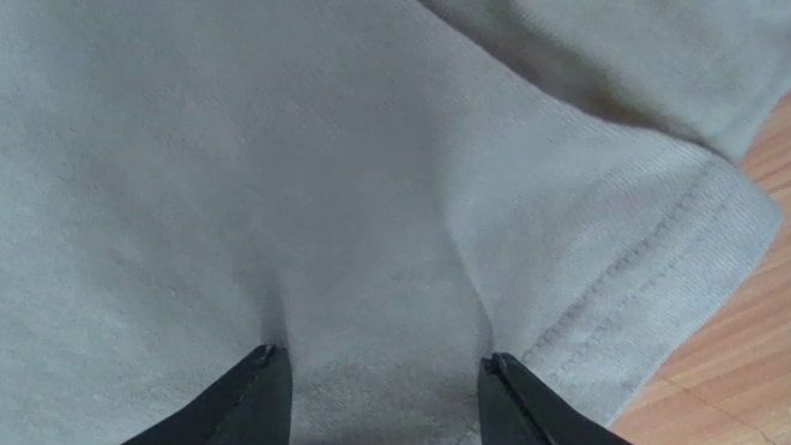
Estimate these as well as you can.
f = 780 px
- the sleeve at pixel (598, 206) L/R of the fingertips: right
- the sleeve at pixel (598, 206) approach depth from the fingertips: 26 mm
